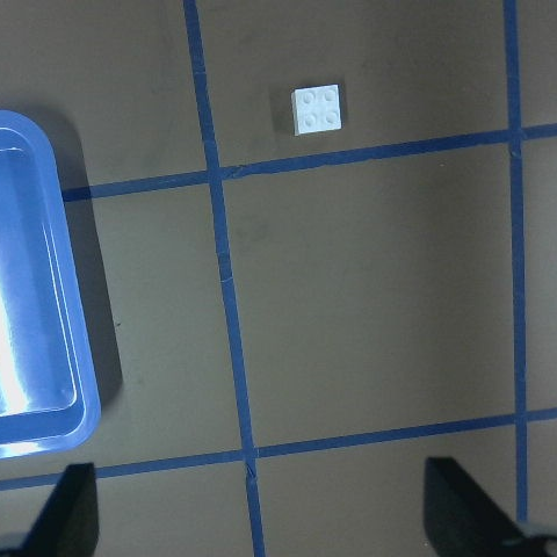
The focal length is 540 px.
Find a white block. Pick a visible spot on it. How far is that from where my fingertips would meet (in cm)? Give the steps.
Where the fingertips would meet: at (256, 472), depth: about 16.0 cm
White block: at (316, 109), depth: about 39.5 cm
Ahead = object depth - fingertip depth = 39.5 - 16.0 = 23.5 cm
Right of the fingertips: about 6.1 cm
Down from the fingertips: about -18.1 cm
Straight-line distance = sqrt(ahead^2 + right^2 + down^2) = sqrt(23.5^2 + 6.1^2 + (-18.1)^2) = 30.3 cm
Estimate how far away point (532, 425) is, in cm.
46.7
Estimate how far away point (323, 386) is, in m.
0.457
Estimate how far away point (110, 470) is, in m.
0.470
